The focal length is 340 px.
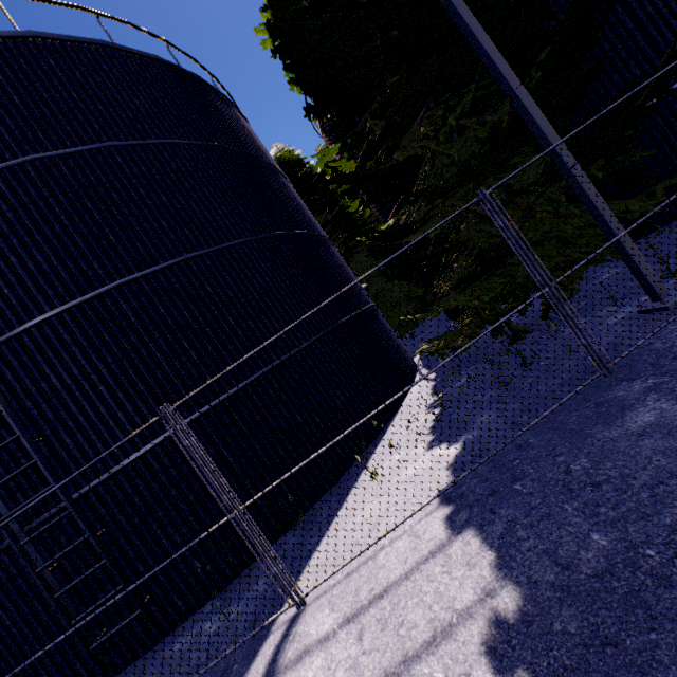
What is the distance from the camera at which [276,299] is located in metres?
8.50

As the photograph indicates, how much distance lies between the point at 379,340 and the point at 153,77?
974 centimetres

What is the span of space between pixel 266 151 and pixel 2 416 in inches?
452

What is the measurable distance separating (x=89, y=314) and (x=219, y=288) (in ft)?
8.26

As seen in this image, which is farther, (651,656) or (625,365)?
(625,365)

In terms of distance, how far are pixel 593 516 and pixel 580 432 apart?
122cm

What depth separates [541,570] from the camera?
301cm

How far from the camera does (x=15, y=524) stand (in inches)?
220

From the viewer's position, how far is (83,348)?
6.41 meters

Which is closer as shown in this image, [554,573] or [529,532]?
[554,573]

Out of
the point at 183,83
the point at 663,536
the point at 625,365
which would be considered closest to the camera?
the point at 663,536

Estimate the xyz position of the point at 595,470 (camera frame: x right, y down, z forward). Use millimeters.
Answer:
(2641, 1356, 3484)

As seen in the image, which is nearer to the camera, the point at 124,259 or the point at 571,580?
the point at 571,580

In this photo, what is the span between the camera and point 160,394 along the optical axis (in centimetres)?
664

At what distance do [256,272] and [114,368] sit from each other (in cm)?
374

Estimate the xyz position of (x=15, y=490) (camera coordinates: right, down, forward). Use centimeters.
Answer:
(-563, 265, 590)

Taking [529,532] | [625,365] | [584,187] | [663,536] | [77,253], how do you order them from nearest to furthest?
[663,536]
[529,532]
[625,365]
[584,187]
[77,253]

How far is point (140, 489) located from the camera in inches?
245

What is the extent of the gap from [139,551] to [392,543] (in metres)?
4.76

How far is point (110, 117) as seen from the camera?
7.93m

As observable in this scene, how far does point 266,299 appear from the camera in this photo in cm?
833

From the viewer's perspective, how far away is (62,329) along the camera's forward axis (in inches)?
251

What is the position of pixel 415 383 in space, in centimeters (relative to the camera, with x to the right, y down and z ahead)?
(104, 61, 458)
